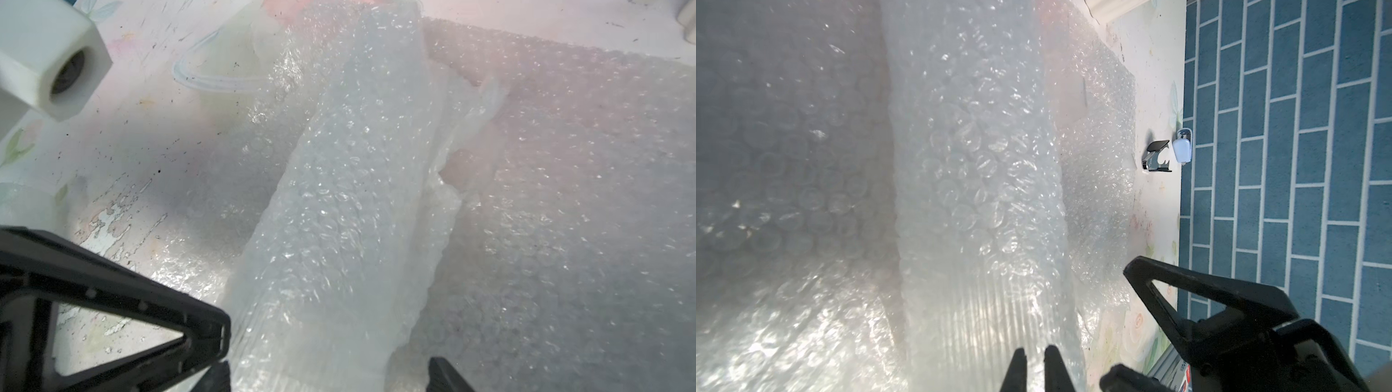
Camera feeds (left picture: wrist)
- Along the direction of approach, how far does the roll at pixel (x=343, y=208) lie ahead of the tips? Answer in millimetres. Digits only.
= 62
